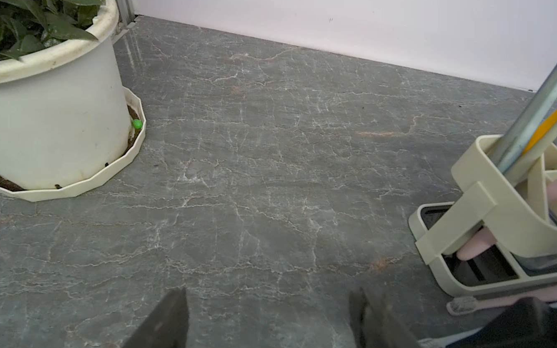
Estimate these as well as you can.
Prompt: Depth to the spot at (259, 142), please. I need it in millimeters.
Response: Estimated at 349 millimeters.

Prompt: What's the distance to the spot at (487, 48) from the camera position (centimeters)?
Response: Approximately 49.9 centimeters.

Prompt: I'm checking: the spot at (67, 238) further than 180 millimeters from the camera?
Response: yes

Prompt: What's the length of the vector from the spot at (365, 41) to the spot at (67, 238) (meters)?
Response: About 0.529 meters.

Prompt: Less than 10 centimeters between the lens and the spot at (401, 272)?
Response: no

